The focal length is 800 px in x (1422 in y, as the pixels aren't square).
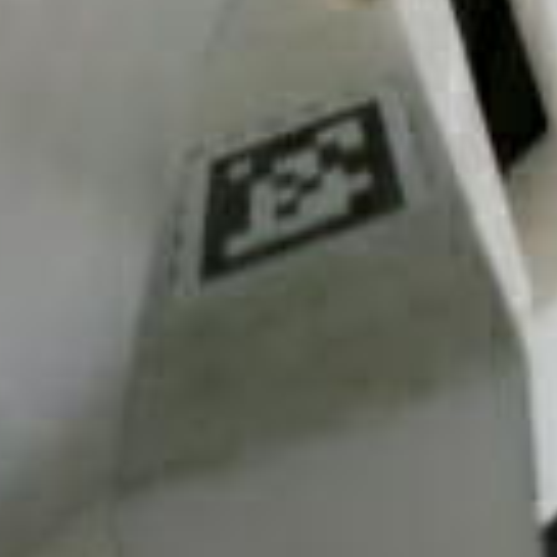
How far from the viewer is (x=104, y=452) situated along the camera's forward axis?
161 millimetres

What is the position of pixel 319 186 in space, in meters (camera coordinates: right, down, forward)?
(0.004, -0.006, 0.088)

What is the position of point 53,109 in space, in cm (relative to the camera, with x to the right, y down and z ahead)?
(-4.1, -1.7, 14.5)

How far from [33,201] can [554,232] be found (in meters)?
0.09

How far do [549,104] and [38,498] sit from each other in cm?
10.6

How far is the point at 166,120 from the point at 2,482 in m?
0.06

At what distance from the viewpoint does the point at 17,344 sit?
0.509 feet

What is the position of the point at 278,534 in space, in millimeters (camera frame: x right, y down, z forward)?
(0, 11, 60)

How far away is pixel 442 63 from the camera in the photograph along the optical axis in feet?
0.42

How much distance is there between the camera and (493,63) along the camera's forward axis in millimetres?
140

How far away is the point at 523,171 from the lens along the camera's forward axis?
138 millimetres

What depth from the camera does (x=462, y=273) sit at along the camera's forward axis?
75 millimetres

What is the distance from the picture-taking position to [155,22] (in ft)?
0.47

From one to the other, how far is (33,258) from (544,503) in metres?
0.10

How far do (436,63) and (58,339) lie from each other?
78 mm

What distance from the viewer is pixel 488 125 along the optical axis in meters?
0.14

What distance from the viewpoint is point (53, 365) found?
15.7cm
